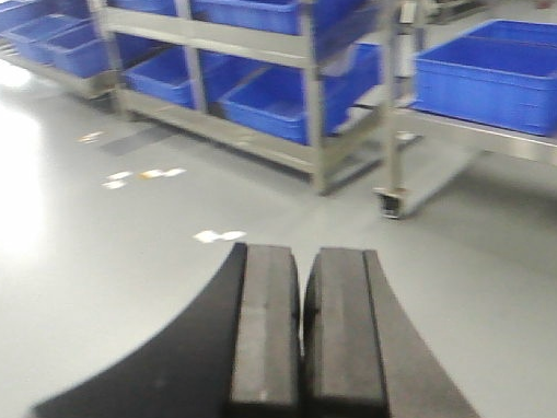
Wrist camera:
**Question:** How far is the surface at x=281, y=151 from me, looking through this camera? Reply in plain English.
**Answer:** Approximately 2.01m.

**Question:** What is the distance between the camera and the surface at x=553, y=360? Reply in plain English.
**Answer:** Roughly 1.26m.

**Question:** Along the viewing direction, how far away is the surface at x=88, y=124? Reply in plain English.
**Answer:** 2.69m, roughly.

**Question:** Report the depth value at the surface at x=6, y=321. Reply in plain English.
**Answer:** Looks like 1.50m.

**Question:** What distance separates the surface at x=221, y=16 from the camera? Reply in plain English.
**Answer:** The depth is 1.98m.

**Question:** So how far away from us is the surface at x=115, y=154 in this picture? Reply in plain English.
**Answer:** Maybe 2.37m.

